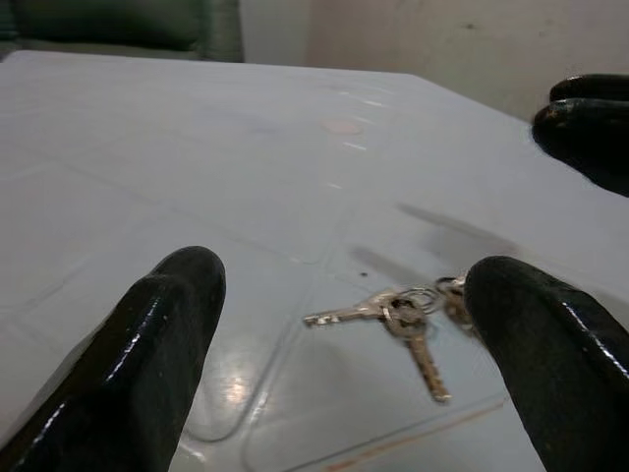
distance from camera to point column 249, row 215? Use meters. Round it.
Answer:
about 0.26 meters
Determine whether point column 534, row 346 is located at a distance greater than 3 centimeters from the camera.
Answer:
yes
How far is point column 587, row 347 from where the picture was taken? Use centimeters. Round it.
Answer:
about 6 centimeters
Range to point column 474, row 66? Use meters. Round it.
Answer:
about 1.03 meters
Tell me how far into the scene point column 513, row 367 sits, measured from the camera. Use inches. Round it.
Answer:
about 3 inches
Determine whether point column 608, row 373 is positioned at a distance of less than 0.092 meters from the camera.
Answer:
yes
